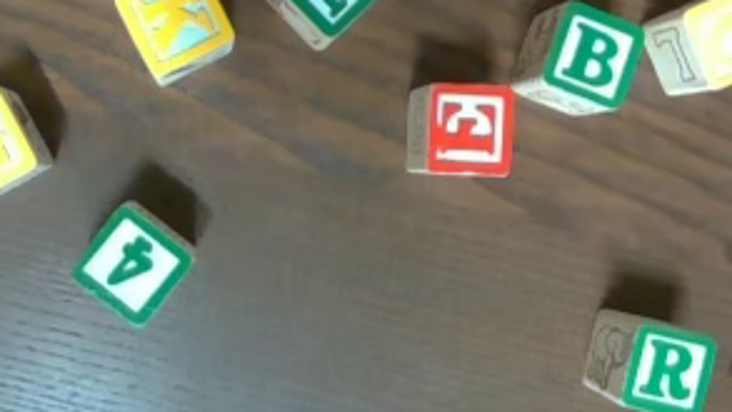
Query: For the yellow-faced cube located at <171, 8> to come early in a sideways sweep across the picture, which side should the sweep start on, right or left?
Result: left
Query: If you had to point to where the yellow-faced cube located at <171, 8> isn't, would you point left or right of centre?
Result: right
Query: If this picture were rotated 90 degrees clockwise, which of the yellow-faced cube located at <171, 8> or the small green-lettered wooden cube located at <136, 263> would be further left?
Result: the small green-lettered wooden cube
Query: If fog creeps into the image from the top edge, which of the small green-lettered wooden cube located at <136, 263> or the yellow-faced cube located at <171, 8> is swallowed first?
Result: the yellow-faced cube
